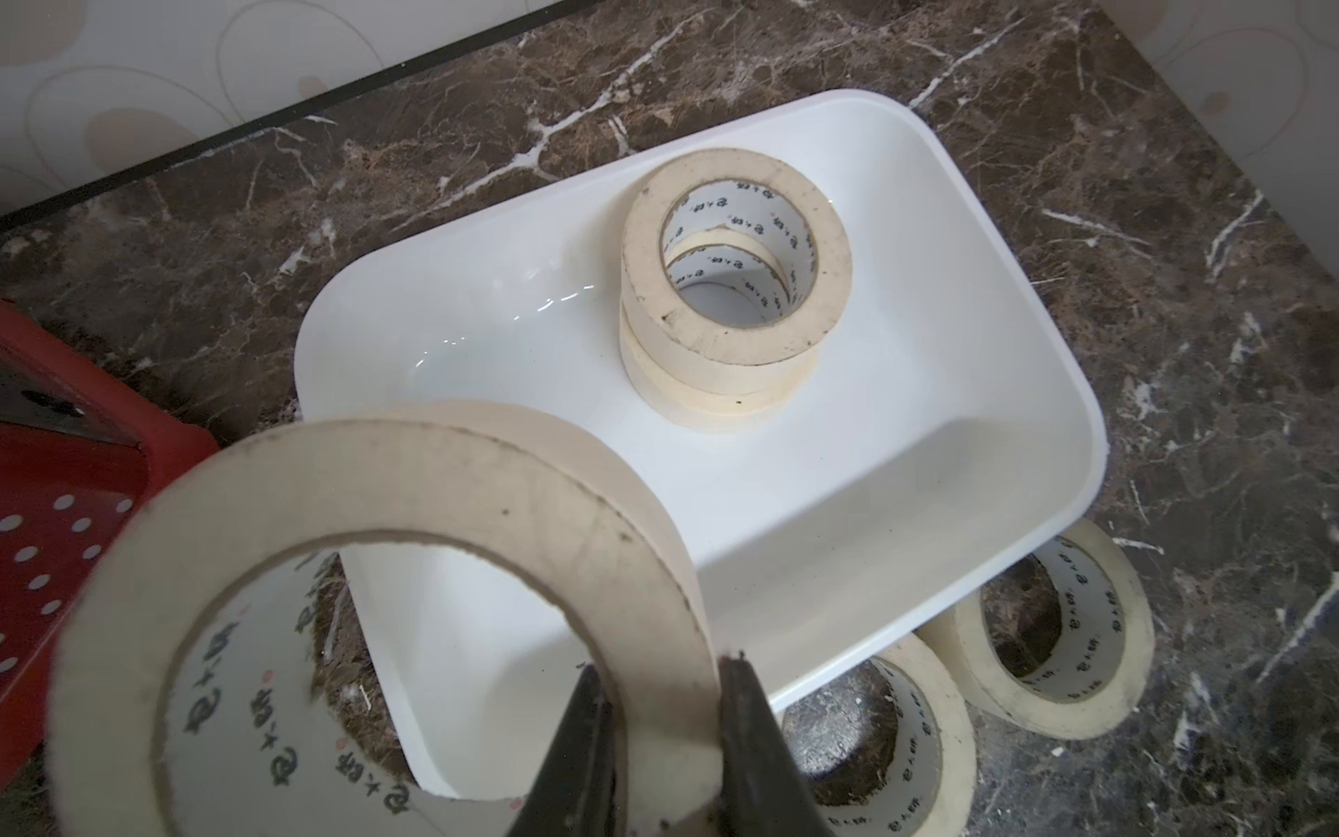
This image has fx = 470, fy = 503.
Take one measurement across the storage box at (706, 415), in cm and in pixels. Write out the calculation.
Real span ≈ 25.2 cm
Opposite edges: (565, 180), (855, 664)
Span in pixels = sqrt((855 - 565)^2 + (664 - 180)^2) = 564 px
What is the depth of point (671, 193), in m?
0.24
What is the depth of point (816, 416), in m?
0.30
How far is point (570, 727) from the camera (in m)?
0.07
